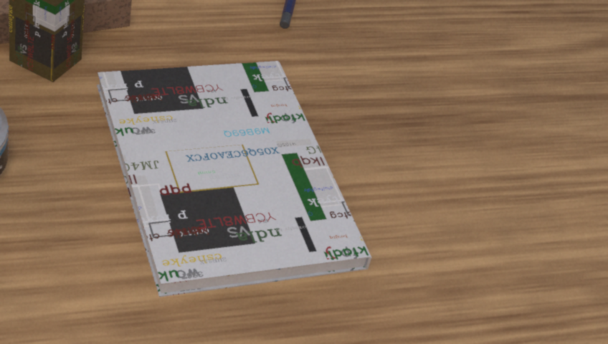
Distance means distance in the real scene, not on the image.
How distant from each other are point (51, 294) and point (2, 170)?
0.360ft

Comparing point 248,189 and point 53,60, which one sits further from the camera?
point 53,60

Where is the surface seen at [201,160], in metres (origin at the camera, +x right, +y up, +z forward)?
(-0.072, 0.008, 0.801)

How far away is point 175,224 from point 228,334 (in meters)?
0.09

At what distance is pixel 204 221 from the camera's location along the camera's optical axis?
758 millimetres

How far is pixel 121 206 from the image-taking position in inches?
30.45

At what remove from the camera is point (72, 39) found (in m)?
0.85

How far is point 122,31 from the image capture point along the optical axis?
91.4 centimetres

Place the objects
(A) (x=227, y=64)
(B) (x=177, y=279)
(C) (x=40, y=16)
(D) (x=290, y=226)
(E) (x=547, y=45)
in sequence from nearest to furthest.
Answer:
(B) (x=177, y=279) → (D) (x=290, y=226) → (C) (x=40, y=16) → (A) (x=227, y=64) → (E) (x=547, y=45)

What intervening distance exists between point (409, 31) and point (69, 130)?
0.32 m

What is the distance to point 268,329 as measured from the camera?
2.354 feet

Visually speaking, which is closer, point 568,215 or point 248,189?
point 248,189

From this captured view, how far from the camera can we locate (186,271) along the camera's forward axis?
0.72 metres

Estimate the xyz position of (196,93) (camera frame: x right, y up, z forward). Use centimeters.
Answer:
(-8.1, 5.9, 85.3)

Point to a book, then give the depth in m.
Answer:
(226, 178), 0.792 m

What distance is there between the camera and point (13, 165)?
2.569 feet

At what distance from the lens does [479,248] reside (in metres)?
0.80
